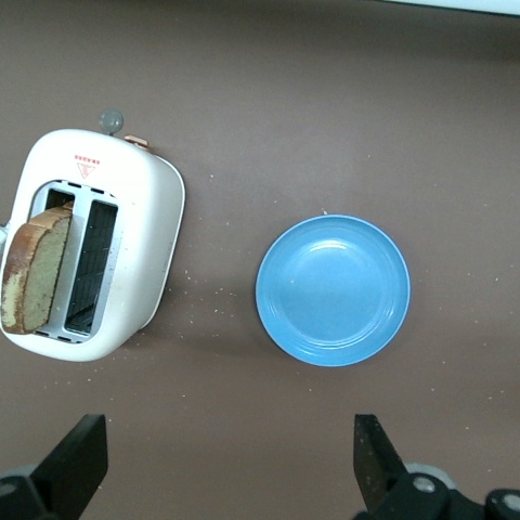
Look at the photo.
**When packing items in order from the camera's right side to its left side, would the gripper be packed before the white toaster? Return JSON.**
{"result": "yes"}

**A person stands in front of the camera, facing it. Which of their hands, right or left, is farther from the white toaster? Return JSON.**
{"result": "left"}

